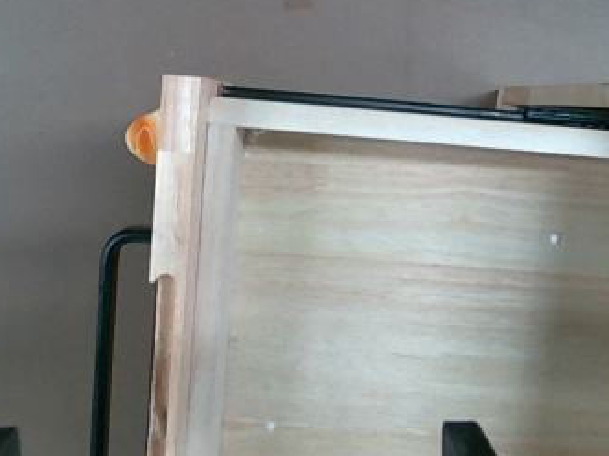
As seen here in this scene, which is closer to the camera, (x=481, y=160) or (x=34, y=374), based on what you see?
(x=481, y=160)

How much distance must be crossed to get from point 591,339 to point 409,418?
0.376 feet

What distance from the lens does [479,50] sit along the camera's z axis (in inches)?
23.82

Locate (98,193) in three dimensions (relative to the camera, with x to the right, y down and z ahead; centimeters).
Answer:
(-18.1, -3.0, 62.0)

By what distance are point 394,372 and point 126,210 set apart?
0.304m

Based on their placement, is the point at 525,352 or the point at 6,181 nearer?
the point at 525,352

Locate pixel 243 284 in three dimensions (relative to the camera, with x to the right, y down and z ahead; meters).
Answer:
(-0.035, 0.032, 0.411)

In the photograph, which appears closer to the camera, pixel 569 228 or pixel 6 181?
pixel 569 228

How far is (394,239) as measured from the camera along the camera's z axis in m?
0.410

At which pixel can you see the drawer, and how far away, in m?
(420, 331), 0.421 m

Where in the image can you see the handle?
(103, 385)

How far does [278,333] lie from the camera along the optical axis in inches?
16.47

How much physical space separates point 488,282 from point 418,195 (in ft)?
0.212

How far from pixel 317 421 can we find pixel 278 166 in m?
0.153

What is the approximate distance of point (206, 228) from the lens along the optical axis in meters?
0.338

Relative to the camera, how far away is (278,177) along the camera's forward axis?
0.400 m

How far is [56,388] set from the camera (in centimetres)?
65.1

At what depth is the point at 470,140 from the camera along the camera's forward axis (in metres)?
0.340

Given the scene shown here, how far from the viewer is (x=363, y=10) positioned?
0.597 m
